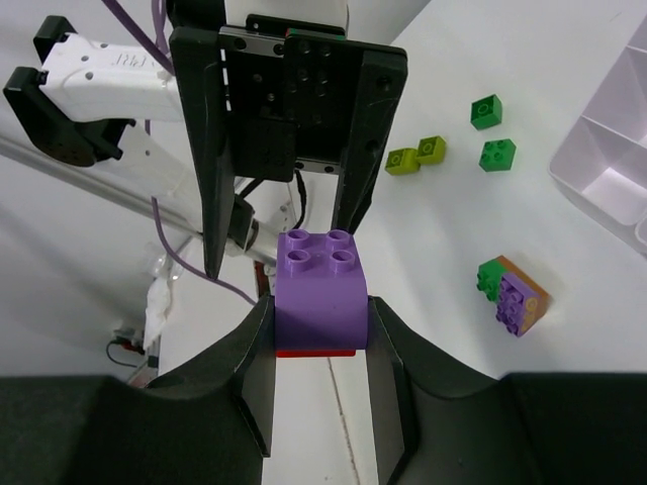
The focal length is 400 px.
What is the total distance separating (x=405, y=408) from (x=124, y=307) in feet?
4.80

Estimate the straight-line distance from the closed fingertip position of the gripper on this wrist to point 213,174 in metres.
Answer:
0.10

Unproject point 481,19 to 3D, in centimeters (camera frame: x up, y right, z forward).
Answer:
(34.2, 22.6, 59.1)

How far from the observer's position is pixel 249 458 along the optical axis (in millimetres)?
81

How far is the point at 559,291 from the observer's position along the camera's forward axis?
375 millimetres

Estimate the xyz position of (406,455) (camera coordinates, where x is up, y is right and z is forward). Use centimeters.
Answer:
(-3.8, 1.4, 7.2)

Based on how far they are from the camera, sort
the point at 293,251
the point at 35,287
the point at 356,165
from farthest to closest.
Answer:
the point at 35,287, the point at 356,165, the point at 293,251

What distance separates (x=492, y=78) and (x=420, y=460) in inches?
22.65

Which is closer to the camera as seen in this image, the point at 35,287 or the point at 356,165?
the point at 356,165

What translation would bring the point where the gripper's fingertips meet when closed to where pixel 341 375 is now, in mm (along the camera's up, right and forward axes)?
(-149, 16, 380)

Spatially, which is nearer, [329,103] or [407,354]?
[407,354]

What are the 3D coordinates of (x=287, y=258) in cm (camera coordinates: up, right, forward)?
(-0.4, -1.5, 14.2)

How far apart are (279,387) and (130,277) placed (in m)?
0.85

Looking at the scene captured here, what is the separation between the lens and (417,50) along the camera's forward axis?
67.9 cm

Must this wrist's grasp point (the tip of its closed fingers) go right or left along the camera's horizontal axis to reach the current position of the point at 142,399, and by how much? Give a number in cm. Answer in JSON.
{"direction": "left", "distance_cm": 1.7}

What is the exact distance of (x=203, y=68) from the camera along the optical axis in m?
0.18

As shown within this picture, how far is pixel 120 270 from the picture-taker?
1.20 metres

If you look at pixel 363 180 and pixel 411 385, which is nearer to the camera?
pixel 411 385

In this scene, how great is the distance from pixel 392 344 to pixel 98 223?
45.03 inches

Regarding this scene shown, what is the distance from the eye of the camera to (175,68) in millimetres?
186

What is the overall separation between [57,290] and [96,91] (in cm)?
110.6

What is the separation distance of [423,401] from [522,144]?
1.565 ft

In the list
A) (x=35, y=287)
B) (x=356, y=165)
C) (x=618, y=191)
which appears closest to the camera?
(x=356, y=165)

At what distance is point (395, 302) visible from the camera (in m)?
0.51

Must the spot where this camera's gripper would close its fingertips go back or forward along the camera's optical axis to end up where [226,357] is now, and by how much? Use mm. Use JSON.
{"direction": "back", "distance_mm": 61}

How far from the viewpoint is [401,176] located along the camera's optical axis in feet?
1.93

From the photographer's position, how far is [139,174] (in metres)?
0.48
